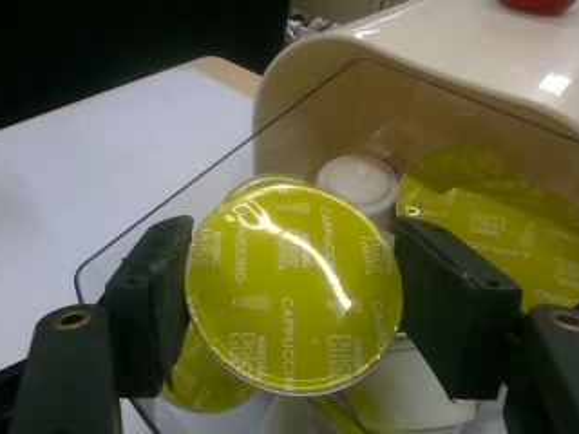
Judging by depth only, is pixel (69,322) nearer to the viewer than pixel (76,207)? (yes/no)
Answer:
Yes
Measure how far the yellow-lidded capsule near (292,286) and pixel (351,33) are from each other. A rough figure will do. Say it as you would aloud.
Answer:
Eight centimetres
